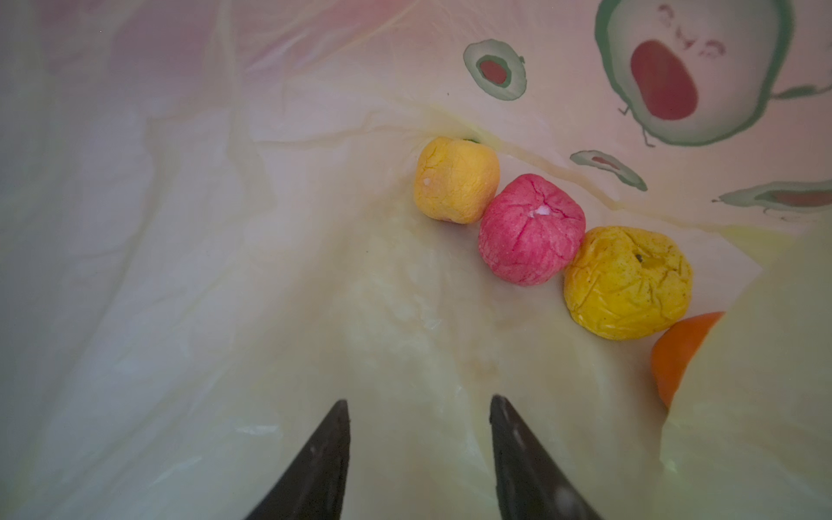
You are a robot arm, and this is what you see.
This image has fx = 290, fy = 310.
> How far does the hand need to go straight ahead to be even with the yellow fruit near 628,277 in millimeters? No need to be exact. Number only.
85
> How far do I shift left or right to line up with the yellow fruit near 628,277 in millimeters? No need to be exact. Number only. Count left as positive.
-122
